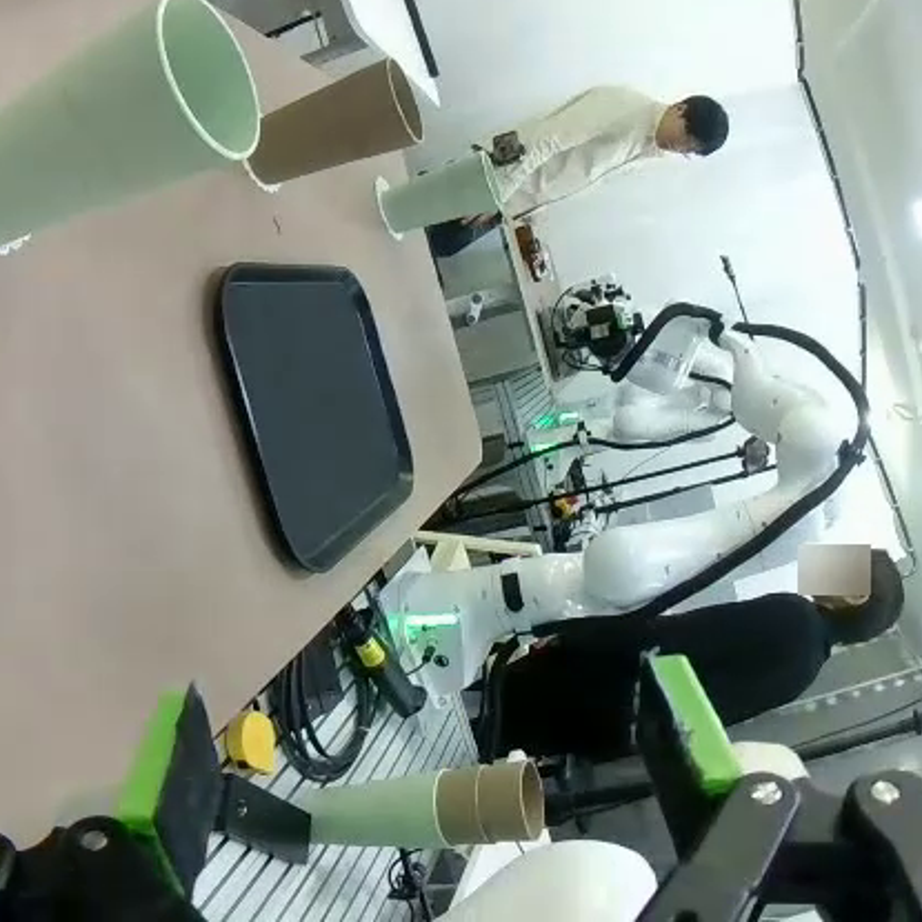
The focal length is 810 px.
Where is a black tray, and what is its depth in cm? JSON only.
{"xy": [316, 398], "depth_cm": 78.5}
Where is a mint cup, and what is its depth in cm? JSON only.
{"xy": [154, 105], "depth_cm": 30.3}
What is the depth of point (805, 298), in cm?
324.9
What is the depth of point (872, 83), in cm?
299.8
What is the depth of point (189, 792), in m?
0.111
